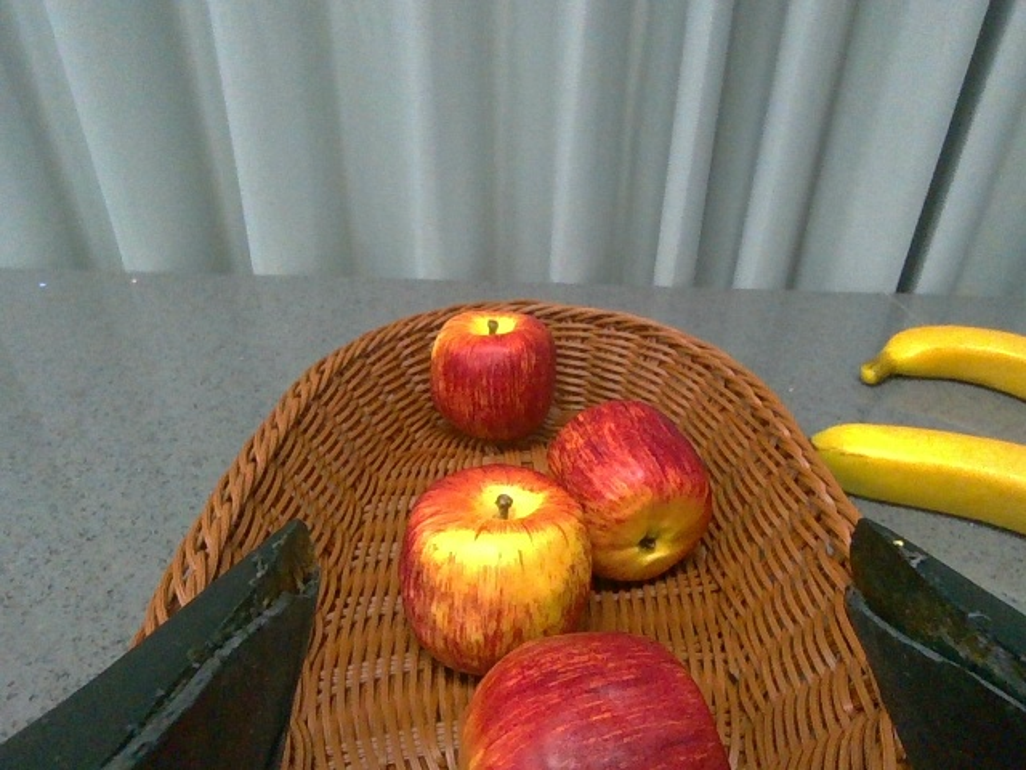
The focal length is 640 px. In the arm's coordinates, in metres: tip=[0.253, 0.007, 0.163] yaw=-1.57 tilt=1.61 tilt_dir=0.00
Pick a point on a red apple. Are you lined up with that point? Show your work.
Red apple: at (597, 698)
Spot straight below the gripper: below the picture
Gap right in the picture ≈ 0.013 m
Gap up in the picture ≈ 0.025 m
Picture right, in the arm's axes = (cos(yaw), sin(yaw)) = (cos(-1.57), sin(-1.57)) = (0.001, -1.000)
Picture up, in the arm's axes = (-sin(yaw), cos(yaw)) = (1.000, 0.001)
Move = gap right × picture right + gap up × picture up = 0.013 × (0.001, -1.000) + 0.025 × (1.000, 0.001) = (0.025, -0.013) m
New position = tip + move = (0.253, 0.007) + (0.025, -0.013) = (0.278, -0.006) m
Distance to move = √(0.025² + (-0.013)²) = 0.028 m
Lined up (within 0.02 m)? 0.028 ≥ 0.02, so no
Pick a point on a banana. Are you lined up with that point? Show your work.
Banana: at (959, 474)
Spot straight below the gripper: below the picture
Gap right in the picture ≈ 0.224 m
Gap up in the picture ≈ 0.188 m
Picture right, in the arm's axes = (cos(yaw), sin(yaw)) = (cos(-1.57), sin(-1.57)) = (0.001, -1.000)
Picture up, in the arm's axes = (-sin(yaw), cos(yaw)) = (1.000, 0.001)
Move = gap right × picture right + gap up × picture up = 0.224 × (0.001, -1.000) + 0.188 × (1.000, 0.001) = (0.188, -0.224) m
New position = tip + move = (0.253, 0.007) + (0.188, -0.224) = (0.441, -0.217) m
Distance to move = √(0.188² + (-0.224)²) = 0.292 m
Lined up (within 0.02 m)? 0.292 ≥ 0.02, so no
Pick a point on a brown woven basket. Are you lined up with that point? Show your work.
Brown woven basket: at (355, 441)
Spot straight below the gripper: below the picture
Gap right in the picture ≈ -0.087 m
Gap up in the picture ≈ 0.204 m
Picture right, in the arm's axes = (cos(yaw), sin(yaw)) = (cos(-1.57), sin(-1.57)) = (0.001, -1.000)
Picture up, in the arm's axes = (-sin(yaw), cos(yaw)) = (1.000, 0.001)
Move = gap right × picture right + gap up × picture up = -0.087 × (0.001, -1.000) + 0.204 × (1.000, 0.001) = (0.204, 0.087) m
New position = tip + move = (0.253, 0.007) + (0.204, 0.087) = (0.457, 0.094) m
Distance to move = √(0.204² + 0.087²) = 0.222 m
Lined up (within 0.02 m)? 0.222 ≥ 0.02, so no
